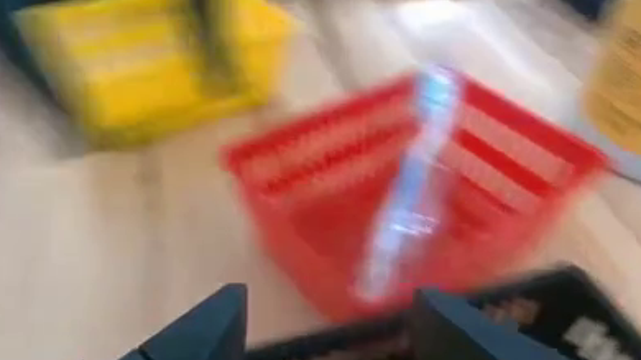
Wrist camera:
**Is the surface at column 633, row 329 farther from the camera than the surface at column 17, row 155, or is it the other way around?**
The surface at column 17, row 155

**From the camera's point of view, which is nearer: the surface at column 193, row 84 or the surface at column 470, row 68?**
The surface at column 193, row 84

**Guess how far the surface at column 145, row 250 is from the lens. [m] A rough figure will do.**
0.28 m

